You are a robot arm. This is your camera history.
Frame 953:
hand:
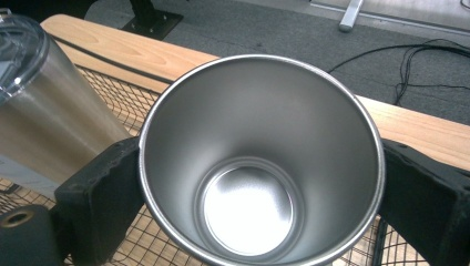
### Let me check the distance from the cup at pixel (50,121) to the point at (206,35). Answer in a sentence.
Taking depth into account, the cup at pixel (50,121) and the point at (206,35) are 138.9 cm apart.

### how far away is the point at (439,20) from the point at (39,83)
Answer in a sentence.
The Euclidean distance from the point at (39,83) to the point at (439,20) measures 184.3 cm.

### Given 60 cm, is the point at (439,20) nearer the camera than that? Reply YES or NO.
NO.

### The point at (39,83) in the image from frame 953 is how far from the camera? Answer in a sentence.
Measured from the camera, the point at (39,83) in the image from frame 953 is 13.2 cm away.

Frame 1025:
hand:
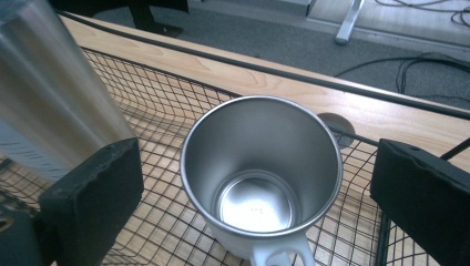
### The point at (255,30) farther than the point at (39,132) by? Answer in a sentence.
Behind the point at (39,132), at a greater camera distance, sits the point at (255,30), by 135.4 cm.

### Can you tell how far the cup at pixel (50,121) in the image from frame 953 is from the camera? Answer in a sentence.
Measured from the camera, the cup at pixel (50,121) in the image from frame 953 is 14.3 cm away.

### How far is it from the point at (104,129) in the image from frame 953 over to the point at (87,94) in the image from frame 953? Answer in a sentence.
The Euclidean distance from the point at (104,129) in the image from frame 953 to the point at (87,94) in the image from frame 953 measures 3.0 cm.

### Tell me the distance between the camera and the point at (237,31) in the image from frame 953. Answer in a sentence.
The picture puts the point at (237,31) in the image from frame 953 at a depth of 141.5 cm.

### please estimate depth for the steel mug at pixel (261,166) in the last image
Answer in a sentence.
Seen from the camera, the steel mug at pixel (261,166) in the last image lies at a depth of 20.0 cm.

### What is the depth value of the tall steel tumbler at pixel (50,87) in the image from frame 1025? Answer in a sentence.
In camera coordinates, the tall steel tumbler at pixel (50,87) in the image from frame 1025 has a depth of 14.4 cm.

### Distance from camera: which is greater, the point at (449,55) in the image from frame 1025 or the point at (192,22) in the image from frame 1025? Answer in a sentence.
Between the point at (449,55) in the image from frame 1025 and the point at (192,22) in the image from frame 1025, the more distant from the lens is the point at (192,22) in the image from frame 1025.

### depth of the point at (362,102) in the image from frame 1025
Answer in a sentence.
The camera sees the point at (362,102) in the image from frame 1025 at a depth of 28.2 cm.

